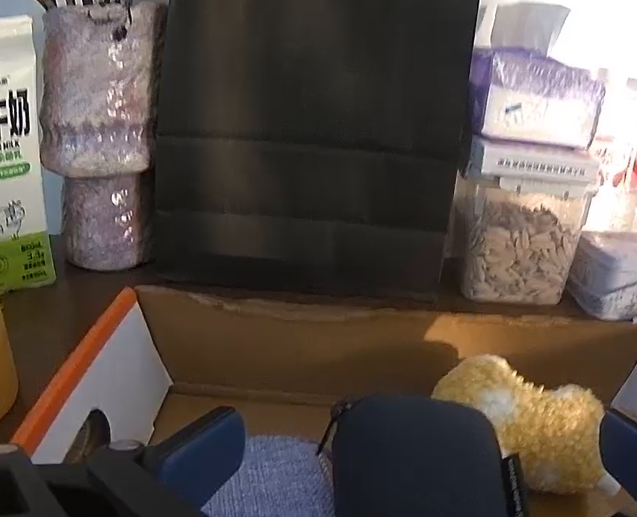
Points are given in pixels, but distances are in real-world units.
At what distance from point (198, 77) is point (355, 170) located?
153 mm

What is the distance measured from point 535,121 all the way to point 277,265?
0.247 m

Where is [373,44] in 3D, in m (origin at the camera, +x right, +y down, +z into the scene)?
(0.038, -0.170, 0.419)

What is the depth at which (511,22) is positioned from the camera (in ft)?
1.505

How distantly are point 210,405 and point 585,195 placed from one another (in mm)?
340

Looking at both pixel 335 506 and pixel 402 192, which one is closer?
pixel 335 506

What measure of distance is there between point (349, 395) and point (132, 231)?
28.2 cm

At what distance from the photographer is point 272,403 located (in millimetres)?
336

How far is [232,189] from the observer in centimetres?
46.9

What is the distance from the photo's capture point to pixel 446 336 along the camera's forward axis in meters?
0.314

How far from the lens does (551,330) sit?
0.309 meters

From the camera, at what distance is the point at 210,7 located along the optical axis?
1.382 ft

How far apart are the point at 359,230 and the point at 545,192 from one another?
0.521ft

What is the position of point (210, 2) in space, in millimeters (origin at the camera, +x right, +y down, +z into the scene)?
(-95, -208, 420)

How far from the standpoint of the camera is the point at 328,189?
46.2 cm

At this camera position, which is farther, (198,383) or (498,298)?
(498,298)

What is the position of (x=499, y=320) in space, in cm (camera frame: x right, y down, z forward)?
(10.4, 3.6, 30.9)

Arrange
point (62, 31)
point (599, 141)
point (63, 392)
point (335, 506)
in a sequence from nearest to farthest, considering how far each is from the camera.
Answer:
point (335, 506), point (63, 392), point (62, 31), point (599, 141)

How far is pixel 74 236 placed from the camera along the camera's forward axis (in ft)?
1.635

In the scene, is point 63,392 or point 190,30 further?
point 190,30

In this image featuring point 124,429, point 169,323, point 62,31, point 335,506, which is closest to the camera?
point 335,506

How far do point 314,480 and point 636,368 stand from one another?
231mm

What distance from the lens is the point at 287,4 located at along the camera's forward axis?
0.418m
